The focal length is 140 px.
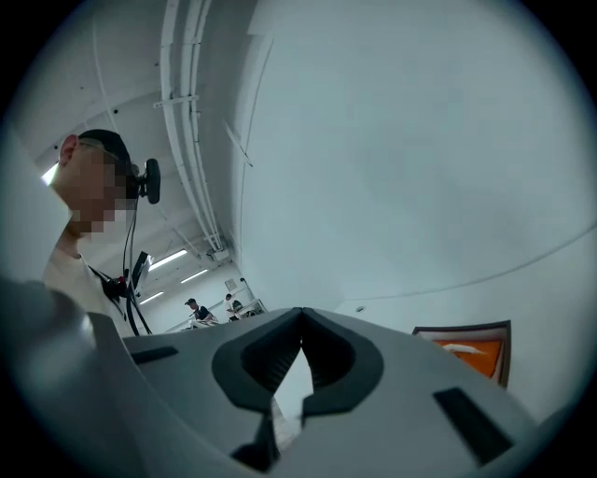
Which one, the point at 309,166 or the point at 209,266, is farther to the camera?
the point at 209,266

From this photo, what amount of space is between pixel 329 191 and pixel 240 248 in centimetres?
271.8

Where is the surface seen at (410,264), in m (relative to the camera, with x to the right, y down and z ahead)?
(0.428, 0.104, 0.459)

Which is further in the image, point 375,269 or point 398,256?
point 375,269

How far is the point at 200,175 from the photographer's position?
157.4 cm

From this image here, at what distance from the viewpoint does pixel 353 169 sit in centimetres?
49.6

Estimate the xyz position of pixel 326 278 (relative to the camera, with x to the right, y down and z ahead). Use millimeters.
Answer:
(177, 283, 942)

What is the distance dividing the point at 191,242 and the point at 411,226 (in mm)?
4313

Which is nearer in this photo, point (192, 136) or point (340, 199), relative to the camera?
point (340, 199)

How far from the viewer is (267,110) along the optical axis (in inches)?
27.23

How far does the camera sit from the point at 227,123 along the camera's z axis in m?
1.19

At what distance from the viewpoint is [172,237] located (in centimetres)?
278.3

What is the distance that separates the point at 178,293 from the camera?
13.053ft

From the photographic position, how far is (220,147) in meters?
1.56

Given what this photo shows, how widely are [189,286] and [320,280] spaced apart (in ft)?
17.97

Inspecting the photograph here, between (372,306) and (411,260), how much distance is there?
0.32 meters

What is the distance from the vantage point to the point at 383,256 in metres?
0.55
